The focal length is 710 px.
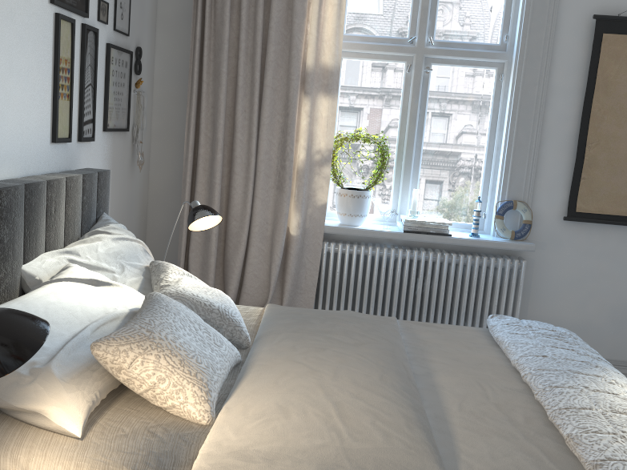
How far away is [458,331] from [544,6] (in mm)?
2109

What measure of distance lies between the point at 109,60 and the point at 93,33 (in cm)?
22

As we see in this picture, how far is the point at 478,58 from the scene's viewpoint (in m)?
4.13

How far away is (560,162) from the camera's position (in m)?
4.12

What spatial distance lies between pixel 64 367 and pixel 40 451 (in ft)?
0.78

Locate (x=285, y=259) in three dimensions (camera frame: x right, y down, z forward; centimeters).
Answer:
(-16, 14, 405)

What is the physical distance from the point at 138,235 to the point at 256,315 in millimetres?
1541

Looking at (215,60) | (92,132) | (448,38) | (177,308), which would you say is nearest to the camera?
(177,308)

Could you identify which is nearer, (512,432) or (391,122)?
(512,432)

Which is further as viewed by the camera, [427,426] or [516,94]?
[516,94]

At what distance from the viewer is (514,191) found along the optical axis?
414 centimetres

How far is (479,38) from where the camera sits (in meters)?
4.17

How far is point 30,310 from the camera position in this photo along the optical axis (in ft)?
6.40

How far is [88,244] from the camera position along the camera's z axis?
2.58 metres

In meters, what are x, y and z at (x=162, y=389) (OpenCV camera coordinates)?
(-0.38, 0.40, 1.79)

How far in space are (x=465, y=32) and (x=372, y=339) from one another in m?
2.42

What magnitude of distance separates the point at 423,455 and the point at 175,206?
114 inches

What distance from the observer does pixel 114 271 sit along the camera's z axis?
2.59 metres

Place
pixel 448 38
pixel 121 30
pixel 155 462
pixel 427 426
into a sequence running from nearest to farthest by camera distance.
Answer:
pixel 155 462 → pixel 427 426 → pixel 121 30 → pixel 448 38

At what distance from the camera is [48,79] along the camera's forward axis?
2716mm

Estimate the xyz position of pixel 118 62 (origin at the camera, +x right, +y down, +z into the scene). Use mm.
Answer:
(-968, -860, 3493)

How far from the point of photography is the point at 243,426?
1720mm

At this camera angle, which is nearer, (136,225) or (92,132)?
(92,132)
